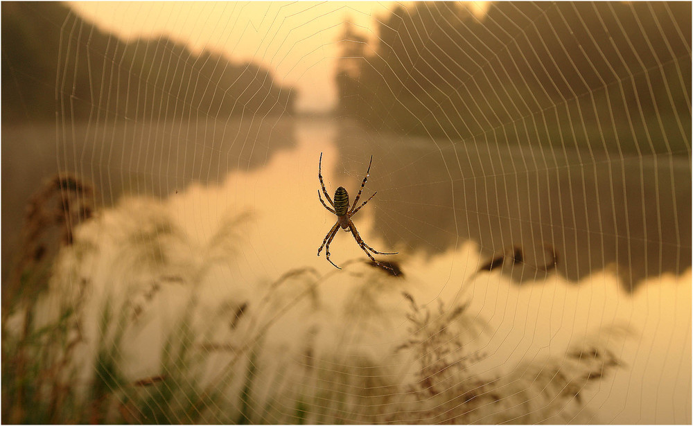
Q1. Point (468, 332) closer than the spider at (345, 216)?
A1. yes

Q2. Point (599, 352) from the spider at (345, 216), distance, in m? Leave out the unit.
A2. 0.08

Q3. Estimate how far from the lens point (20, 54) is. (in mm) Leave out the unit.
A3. 155

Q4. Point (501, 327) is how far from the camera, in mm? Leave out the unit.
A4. 116

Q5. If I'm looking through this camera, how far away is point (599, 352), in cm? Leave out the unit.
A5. 9

